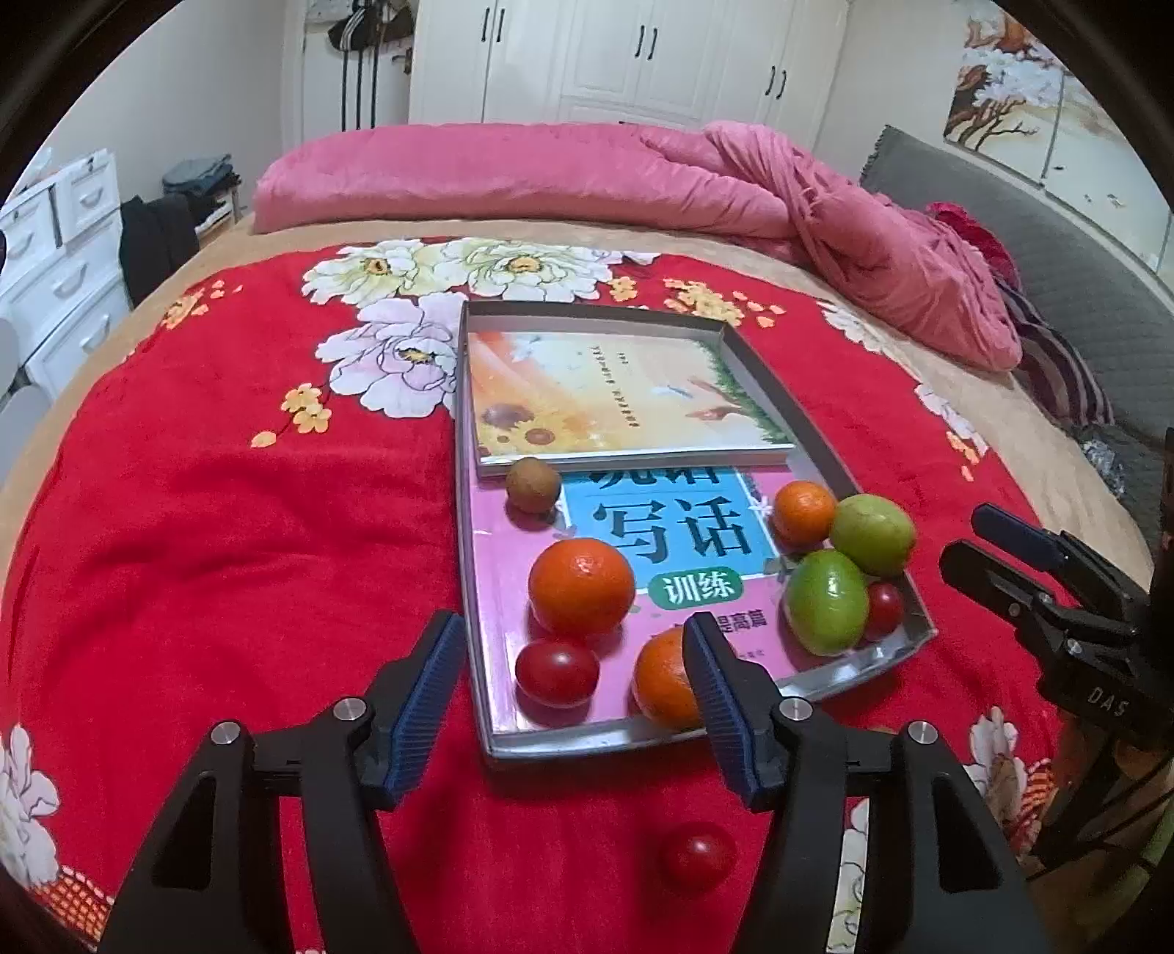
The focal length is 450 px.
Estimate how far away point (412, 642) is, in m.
0.173
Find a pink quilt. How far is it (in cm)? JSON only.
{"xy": [587, 175], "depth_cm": 55.6}
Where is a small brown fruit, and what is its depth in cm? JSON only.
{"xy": [535, 483], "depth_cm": 21.0}
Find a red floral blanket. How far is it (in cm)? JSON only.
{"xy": [221, 550], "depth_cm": 17.8}
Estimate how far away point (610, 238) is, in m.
0.546
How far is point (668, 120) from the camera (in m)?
1.805
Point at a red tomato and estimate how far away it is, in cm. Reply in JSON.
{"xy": [696, 858], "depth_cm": 12.1}
